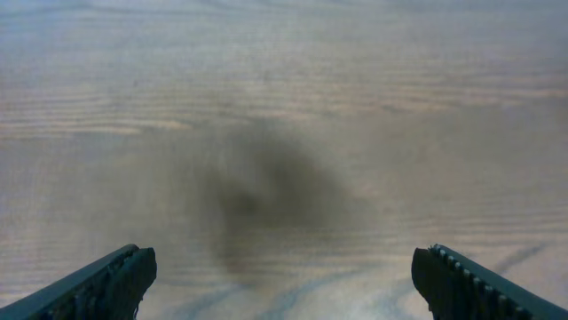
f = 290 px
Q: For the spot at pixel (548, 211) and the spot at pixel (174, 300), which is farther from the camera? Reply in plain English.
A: Of the pair the spot at pixel (548, 211) and the spot at pixel (174, 300), the one farther out is the spot at pixel (548, 211).
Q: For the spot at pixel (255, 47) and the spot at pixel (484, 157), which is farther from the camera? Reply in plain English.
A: Of the pair the spot at pixel (255, 47) and the spot at pixel (484, 157), the one farther out is the spot at pixel (255, 47).
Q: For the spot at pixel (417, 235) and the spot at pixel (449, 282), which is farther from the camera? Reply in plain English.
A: Of the pair the spot at pixel (417, 235) and the spot at pixel (449, 282), the one farther out is the spot at pixel (417, 235).
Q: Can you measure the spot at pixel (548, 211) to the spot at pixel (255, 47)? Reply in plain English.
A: From the spot at pixel (548, 211) to the spot at pixel (255, 47) it is 41.0 centimetres.
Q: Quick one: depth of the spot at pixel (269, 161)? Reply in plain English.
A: Along the camera's viewing axis, the spot at pixel (269, 161) is 33.2 centimetres out.
